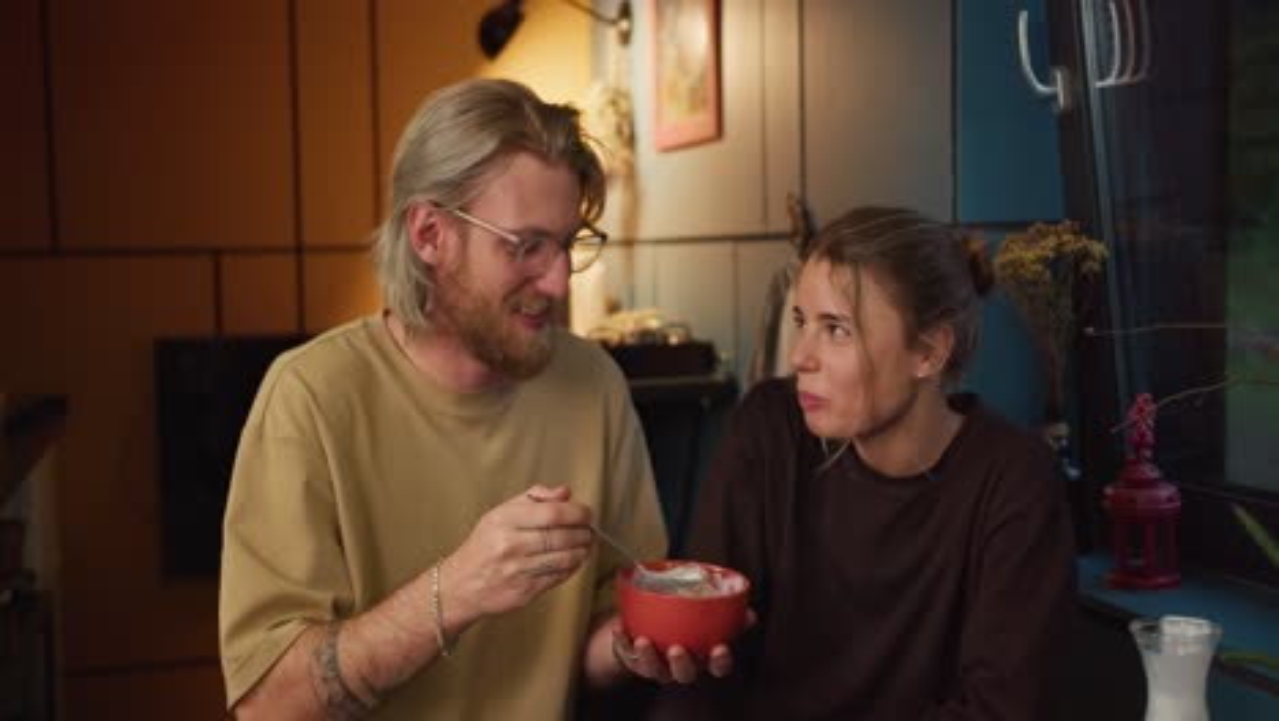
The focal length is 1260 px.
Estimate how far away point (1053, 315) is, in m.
2.104
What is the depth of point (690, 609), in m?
1.363
